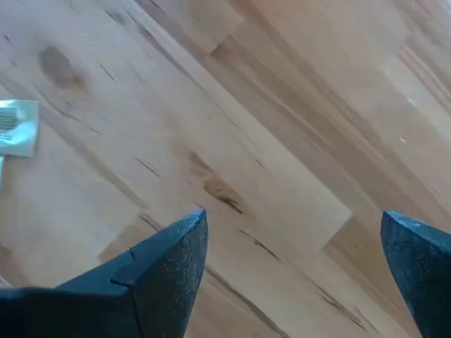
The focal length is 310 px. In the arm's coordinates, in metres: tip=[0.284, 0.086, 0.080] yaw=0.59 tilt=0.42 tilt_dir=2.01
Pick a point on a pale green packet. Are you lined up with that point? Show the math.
Pale green packet: at (0, 121)
Spot straight below the gripper: (277, 206)
Gap right in the picture: about -0.169 m
Gap up in the picture: about 0.052 m
Picture right, in the arm's axes = (cos(yaw), sin(yaw)) = (cos(0.59), sin(0.59)) = (0.831, 0.556)
Picture up, in the arm's axes = (-sin(yaw), cos(yaw)) = (-0.556, 0.831)
Move = gap right * picture right + gap up * picture up = -0.169 * (0.831, 0.556) + 0.052 * (-0.556, 0.831) = (-0.169, -0.051) m
Target = tip + move = (0.284, 0.086) + (-0.169, -0.051) = (0.115, 0.035) m
Distance to move = sqrt((-0.169)^2 + (-0.051)^2) = 0.177 m
Lined up (within 0.02 m)? 0.177 >= 0.02, so no
